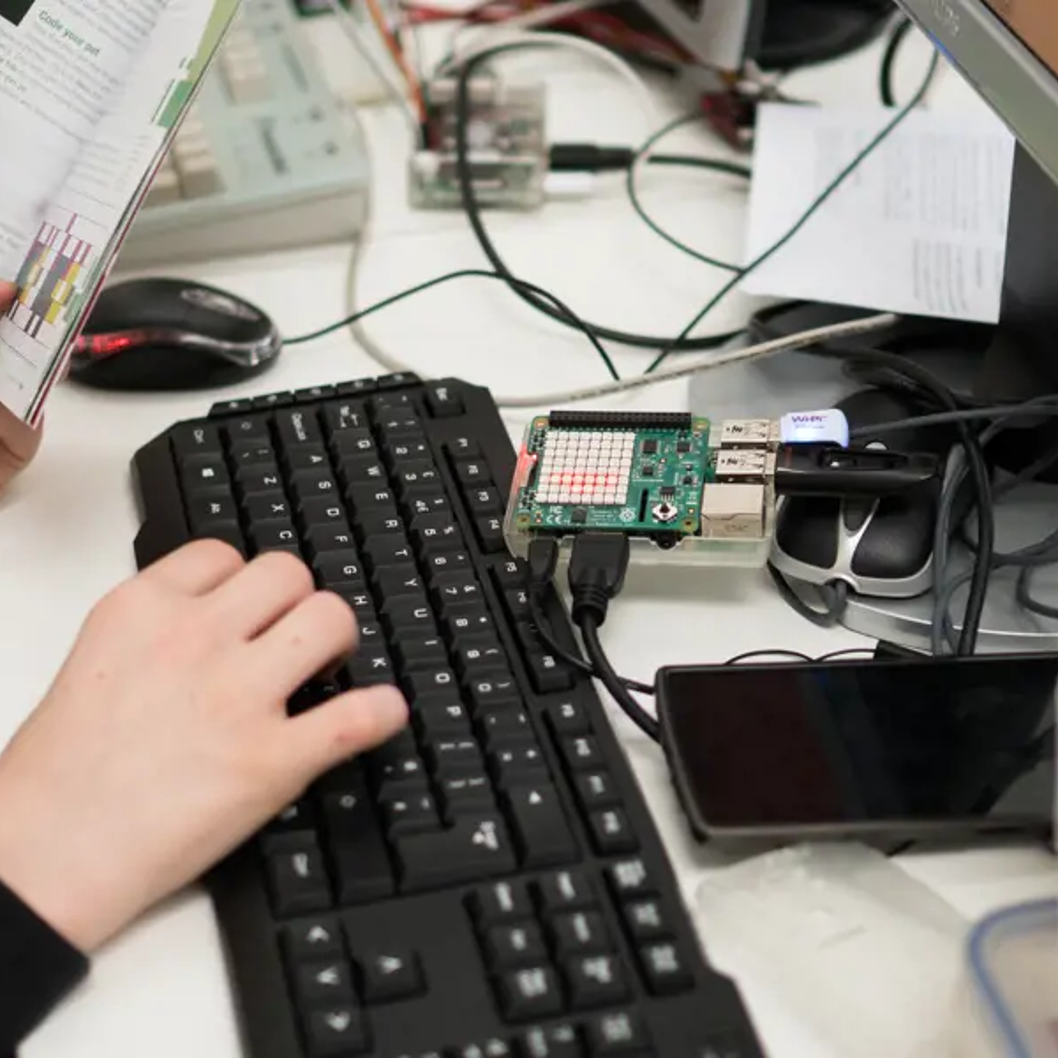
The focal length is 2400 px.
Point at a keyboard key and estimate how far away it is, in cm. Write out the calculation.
Location: (455, 854)
Edge pixels: (401, 868), (508, 840)
Size in the image = sqrt((508 - 401)^2 + (868 - 840)^2) = 111 px
Real size ≈ 3.7 cm
Depth = focal length * real size / size in the image = 2400 * 3.7 / 111 = 80.0 cm
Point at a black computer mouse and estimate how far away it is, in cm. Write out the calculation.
Location: (171, 339)
Edge pixels: (76, 342), (281, 335)
Size in the image = sqrt((281 - 76)^2 + (342 - 335)^2) = 205 px
Real size ≈ 8.8 cm
Depth = focal length * real size / size in the image = 2400 * 8.8 / 205 = 103.0 cm
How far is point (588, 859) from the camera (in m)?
0.80
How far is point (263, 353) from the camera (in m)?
1.05
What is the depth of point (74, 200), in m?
0.94
